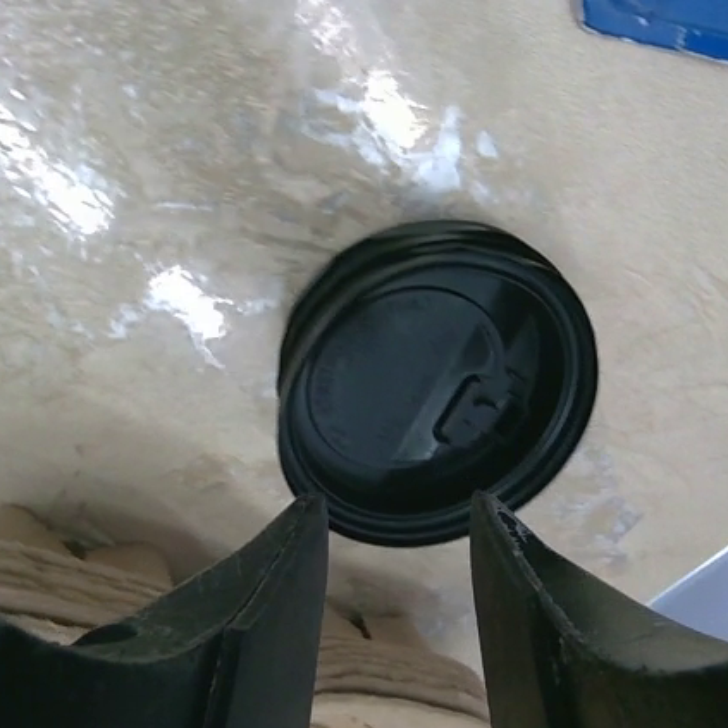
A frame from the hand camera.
Question: How far is the black lid displaced sideways from the gripper fingers?
Answer: Estimate: 1.1 centimeters right.

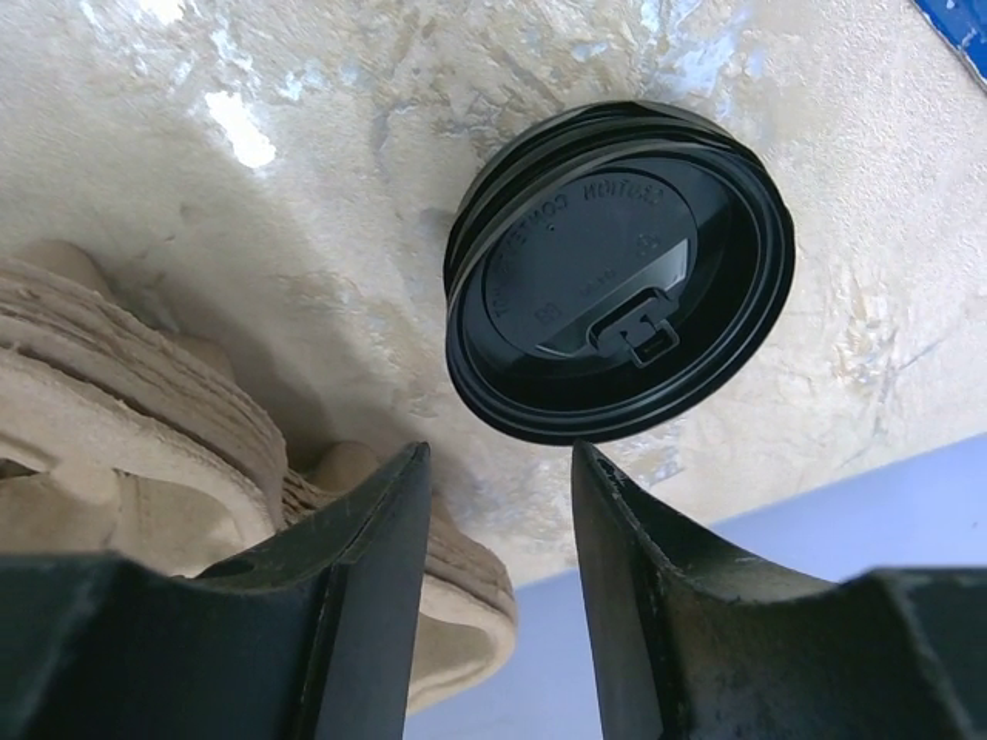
Question: How far is the black lid displaced sideways from the gripper fingers?
Answer: Estimate: 3.1 centimeters right.

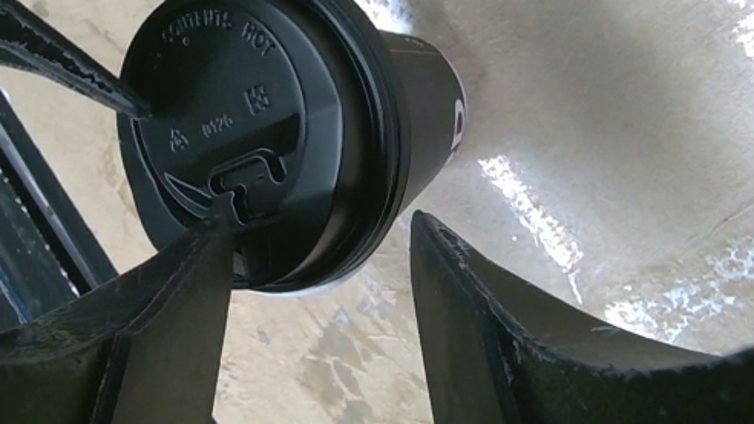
Question: How far is the black lid displaced sideways from the gripper fingers?
Answer: Estimate: 1.1 centimeters left.

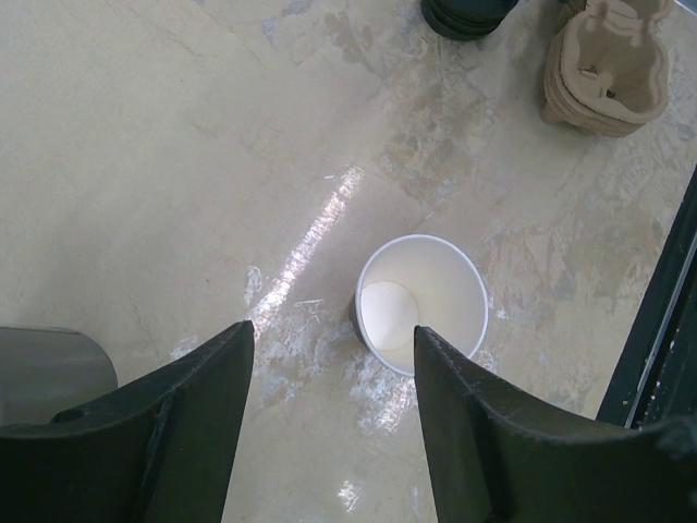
Question: How far is the paper cup displaced sideways from the gripper fingers?
Answer: Estimate: 6.2 centimeters right.

